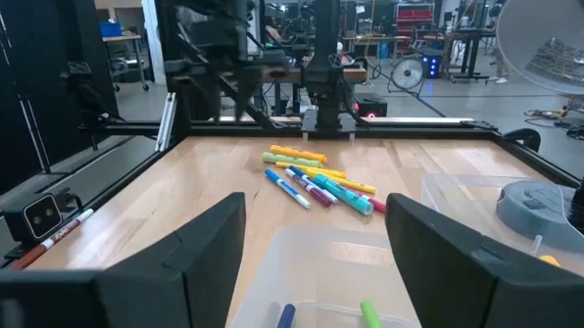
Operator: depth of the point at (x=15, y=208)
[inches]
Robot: 14.1
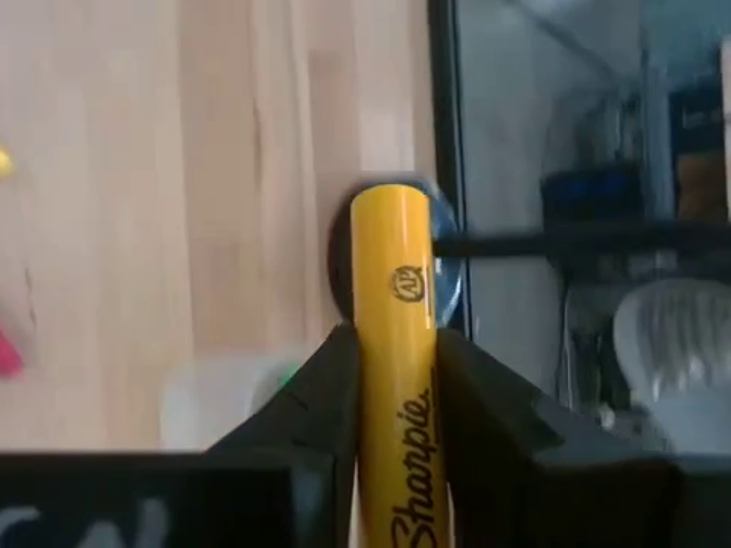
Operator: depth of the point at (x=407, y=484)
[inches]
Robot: 3.3
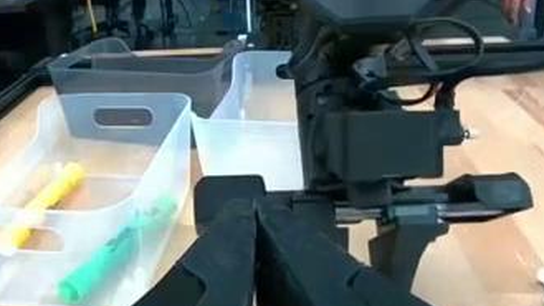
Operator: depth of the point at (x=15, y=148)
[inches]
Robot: 21.8
